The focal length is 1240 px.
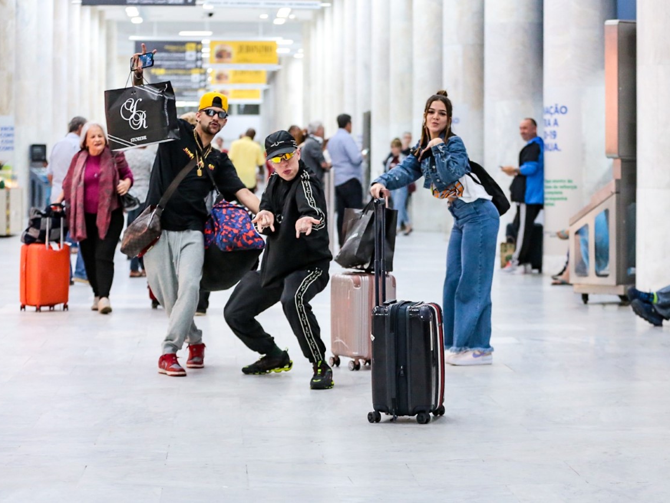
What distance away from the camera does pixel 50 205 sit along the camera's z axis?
10.7 m

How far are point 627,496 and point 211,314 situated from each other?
6.56m

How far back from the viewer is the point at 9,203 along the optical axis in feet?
70.9

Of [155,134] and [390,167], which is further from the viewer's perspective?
[390,167]

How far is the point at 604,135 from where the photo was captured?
14318mm

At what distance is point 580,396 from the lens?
6.66 m

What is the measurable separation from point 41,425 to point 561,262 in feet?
31.7

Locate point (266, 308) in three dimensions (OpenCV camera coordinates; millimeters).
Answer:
(-399, 330, 7206)

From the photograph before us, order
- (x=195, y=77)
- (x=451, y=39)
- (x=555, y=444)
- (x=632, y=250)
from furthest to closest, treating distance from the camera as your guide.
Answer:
1. (x=195, y=77)
2. (x=451, y=39)
3. (x=632, y=250)
4. (x=555, y=444)

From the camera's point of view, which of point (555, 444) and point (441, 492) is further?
point (555, 444)

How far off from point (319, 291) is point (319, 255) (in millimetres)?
231

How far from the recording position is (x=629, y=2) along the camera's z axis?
46.6ft

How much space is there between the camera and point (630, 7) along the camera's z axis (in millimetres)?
14183

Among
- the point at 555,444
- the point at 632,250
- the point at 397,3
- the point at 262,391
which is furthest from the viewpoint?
the point at 397,3

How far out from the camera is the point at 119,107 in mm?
7226

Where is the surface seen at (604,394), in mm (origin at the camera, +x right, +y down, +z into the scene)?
(1468, 779, 6710)

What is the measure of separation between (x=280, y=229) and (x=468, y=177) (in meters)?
1.38

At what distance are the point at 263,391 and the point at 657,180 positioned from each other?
16.3 ft

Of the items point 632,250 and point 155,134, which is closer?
point 155,134

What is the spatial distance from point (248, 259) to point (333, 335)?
0.75 metres

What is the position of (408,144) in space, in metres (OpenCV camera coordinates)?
(1.38, -2.01, 23.27)

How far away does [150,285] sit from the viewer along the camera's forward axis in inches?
293

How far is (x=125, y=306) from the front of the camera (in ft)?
36.4
